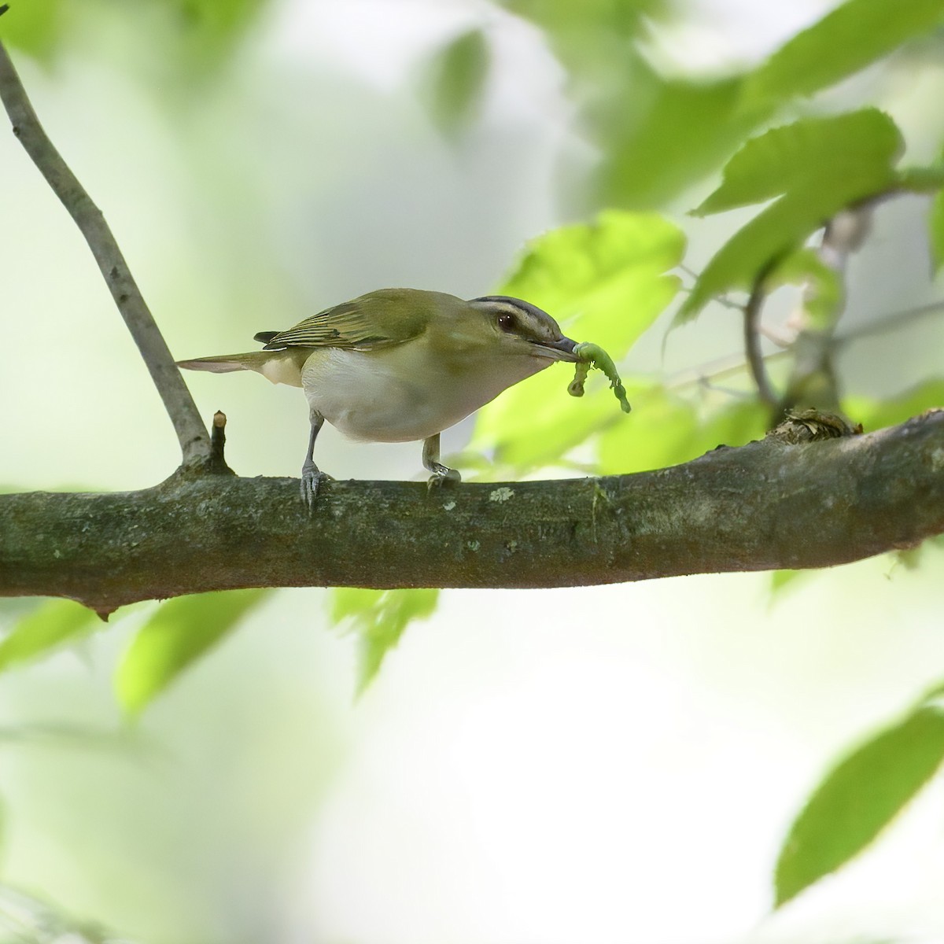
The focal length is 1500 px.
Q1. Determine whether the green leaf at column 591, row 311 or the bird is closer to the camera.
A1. the green leaf

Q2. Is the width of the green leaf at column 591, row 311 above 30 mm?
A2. yes

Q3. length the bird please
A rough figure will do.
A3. around 134 mm

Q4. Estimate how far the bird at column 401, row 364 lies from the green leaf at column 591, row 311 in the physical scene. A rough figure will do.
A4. around 91 mm

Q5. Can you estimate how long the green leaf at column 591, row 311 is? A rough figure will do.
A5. around 82 mm

